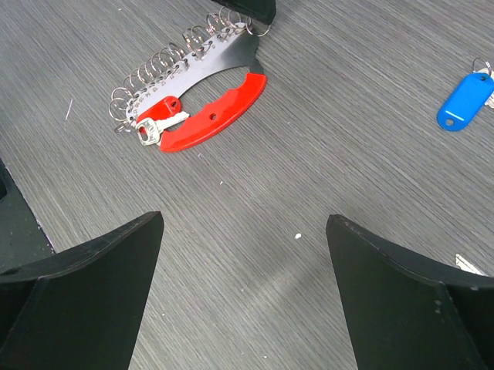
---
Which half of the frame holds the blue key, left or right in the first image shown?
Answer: Right.
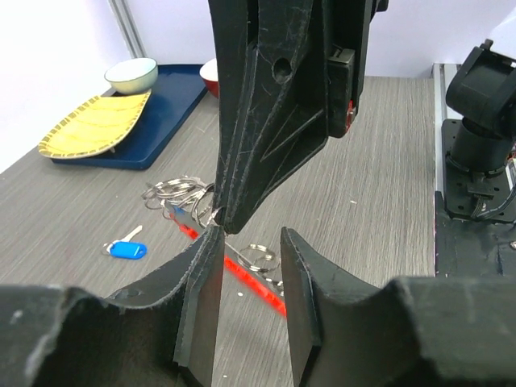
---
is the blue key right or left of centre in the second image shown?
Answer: Left.
